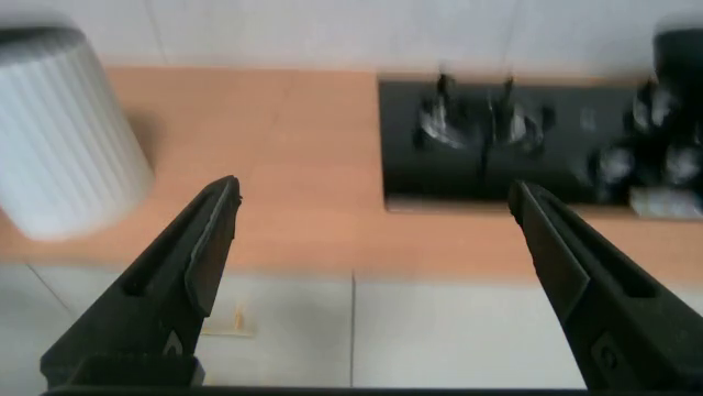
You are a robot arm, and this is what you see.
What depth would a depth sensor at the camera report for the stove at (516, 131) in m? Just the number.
0.605
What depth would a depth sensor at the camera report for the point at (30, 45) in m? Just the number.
0.323
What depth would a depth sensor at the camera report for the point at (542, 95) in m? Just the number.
0.708
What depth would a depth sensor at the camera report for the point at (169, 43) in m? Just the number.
0.850
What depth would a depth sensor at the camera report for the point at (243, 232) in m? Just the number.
0.421
